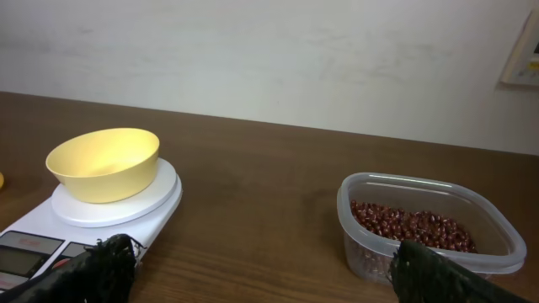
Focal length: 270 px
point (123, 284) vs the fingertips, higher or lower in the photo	Lower
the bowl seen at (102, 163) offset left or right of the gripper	Left 22.5 cm
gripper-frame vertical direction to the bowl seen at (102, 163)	Down
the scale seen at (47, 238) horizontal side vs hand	Left
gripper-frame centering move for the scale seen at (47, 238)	Left 23.0 cm, down 12.9 cm
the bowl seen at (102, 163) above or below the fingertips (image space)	Above
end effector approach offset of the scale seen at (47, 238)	14.5 cm
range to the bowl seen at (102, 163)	36.8 cm
